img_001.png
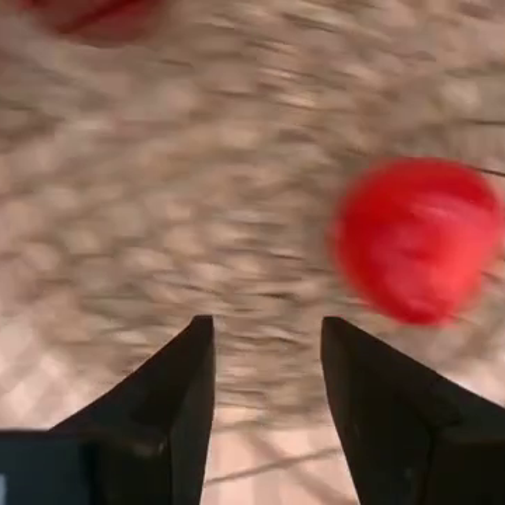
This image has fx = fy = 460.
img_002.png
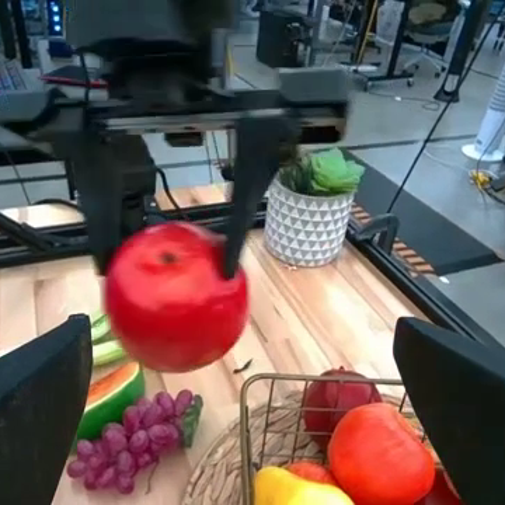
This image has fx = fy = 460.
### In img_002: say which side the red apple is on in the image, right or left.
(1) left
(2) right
1

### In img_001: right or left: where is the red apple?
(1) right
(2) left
1

